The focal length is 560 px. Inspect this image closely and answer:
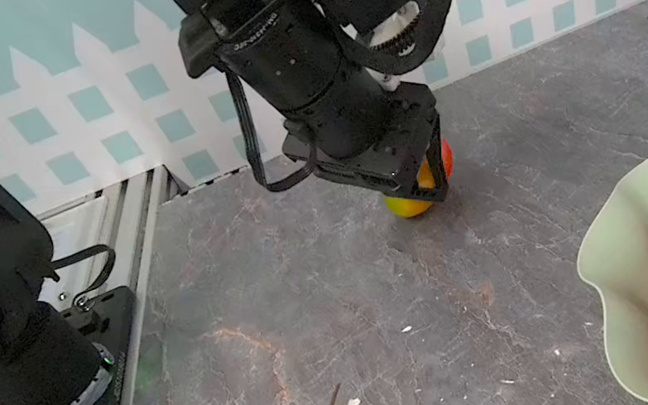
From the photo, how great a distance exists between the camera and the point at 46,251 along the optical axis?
42.0 centimetres

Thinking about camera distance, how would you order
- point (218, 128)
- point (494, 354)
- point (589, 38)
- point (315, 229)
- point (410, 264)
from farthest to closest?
point (218, 128) > point (589, 38) > point (315, 229) > point (410, 264) > point (494, 354)

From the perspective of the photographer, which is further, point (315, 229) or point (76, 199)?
point (76, 199)

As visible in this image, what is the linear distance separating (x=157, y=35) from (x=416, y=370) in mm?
458

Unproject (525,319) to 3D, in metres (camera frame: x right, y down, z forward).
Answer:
(0.131, 0.071, 0.341)

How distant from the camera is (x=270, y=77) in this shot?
1.076 ft

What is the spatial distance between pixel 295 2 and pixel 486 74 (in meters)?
0.348

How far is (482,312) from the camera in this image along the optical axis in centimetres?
36.2

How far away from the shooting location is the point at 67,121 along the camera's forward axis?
699 mm

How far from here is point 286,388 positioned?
0.387m

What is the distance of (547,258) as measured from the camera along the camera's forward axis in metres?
0.373

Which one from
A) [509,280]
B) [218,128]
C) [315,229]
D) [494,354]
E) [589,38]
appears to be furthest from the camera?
[218,128]

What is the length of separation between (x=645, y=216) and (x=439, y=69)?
0.441 meters

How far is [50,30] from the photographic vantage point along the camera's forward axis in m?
0.654

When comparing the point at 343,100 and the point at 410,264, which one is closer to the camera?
the point at 343,100

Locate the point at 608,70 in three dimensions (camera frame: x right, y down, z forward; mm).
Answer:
(284, -127, 522)

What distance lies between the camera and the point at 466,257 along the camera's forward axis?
0.408 m

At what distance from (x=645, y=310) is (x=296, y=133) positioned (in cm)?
22.9

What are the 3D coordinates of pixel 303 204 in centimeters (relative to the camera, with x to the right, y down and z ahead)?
(-1.3, 0.3, 55.3)

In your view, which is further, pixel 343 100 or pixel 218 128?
pixel 218 128

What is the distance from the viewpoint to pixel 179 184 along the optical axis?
74.3 cm

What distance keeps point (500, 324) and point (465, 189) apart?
0.494ft

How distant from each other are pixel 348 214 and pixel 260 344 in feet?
0.452
